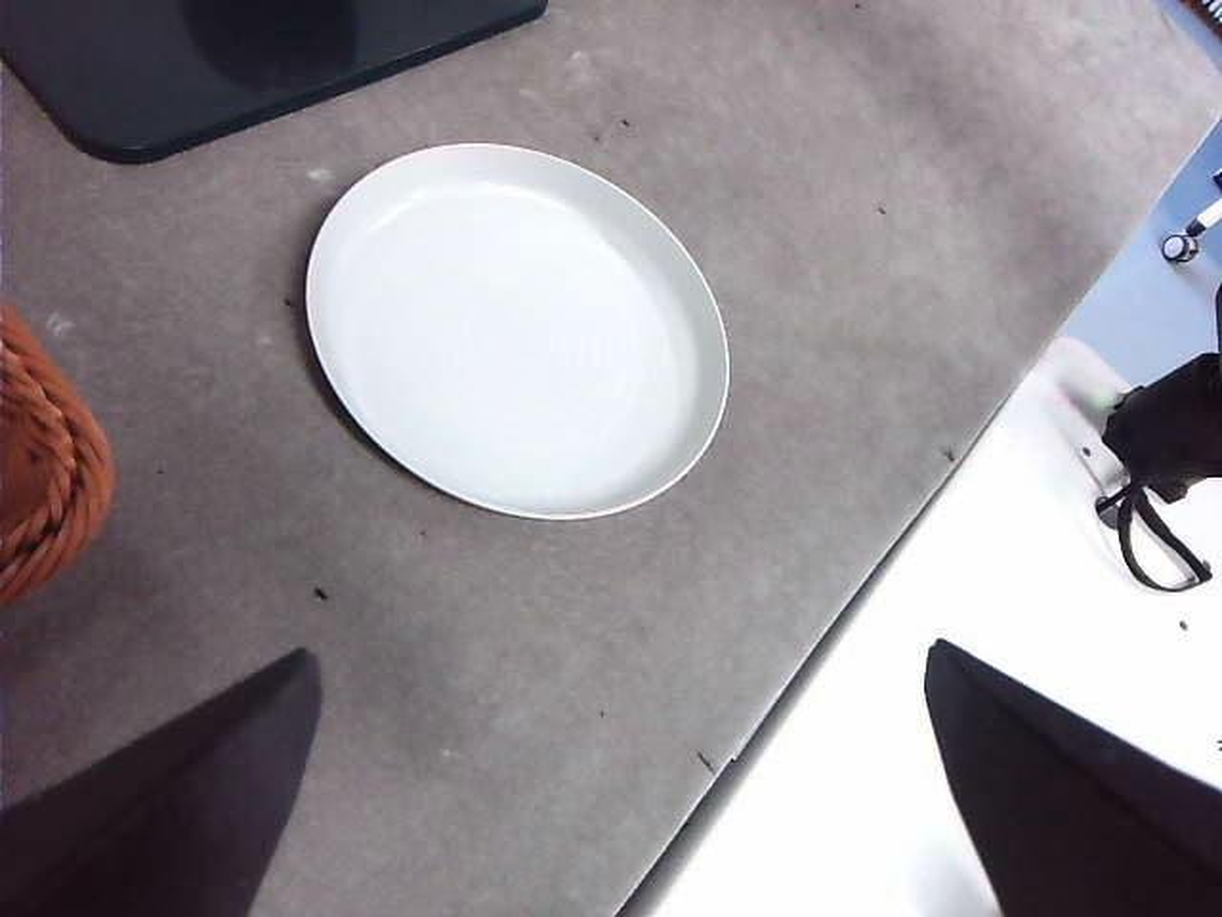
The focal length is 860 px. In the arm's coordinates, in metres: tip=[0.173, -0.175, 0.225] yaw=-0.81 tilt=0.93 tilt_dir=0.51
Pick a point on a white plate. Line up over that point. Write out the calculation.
White plate: pixel (518, 325)
Where the gripper would land: (435, 847)
Offset right in the image ≈ 0.012 m
Offset up in the image ≈ 0.212 m
Image right, in the arm's axes = (cos(yaw), sin(yaw)) = (cos(-0.81), sin(-0.81)) = (0.689, -0.724)
Image up, in the arm's axes = (-sin(yaw), cos(yaw)) = (0.724, 0.689)
Move = offset right · image right + offset up · image up = 0.012 · (0.689, -0.724) + 0.212 · (0.724, 0.689) = (0.162, 0.137) m
New position = tip + move = (0.173, -0.175) + (0.162, 0.137) = (0.335, -0.038) m
Length of the move = √(0.162² + 0.137²) = 0.212 m
Already lined up (within 0.02 m)? 0.212 ≥ 0.02, so no
